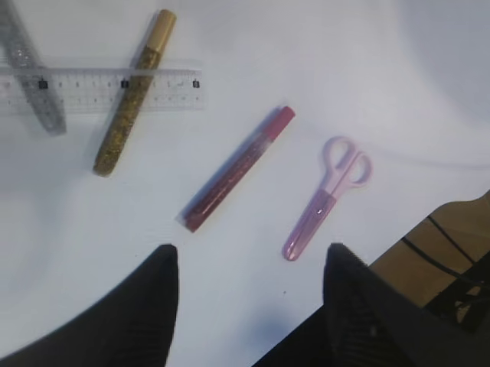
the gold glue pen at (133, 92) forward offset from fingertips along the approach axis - 17 cm.
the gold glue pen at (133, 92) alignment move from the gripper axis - 8 cm left, then 3 cm up.
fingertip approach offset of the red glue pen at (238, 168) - 18 cm.
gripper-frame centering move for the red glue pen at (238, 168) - 1 cm left, then 3 cm down.
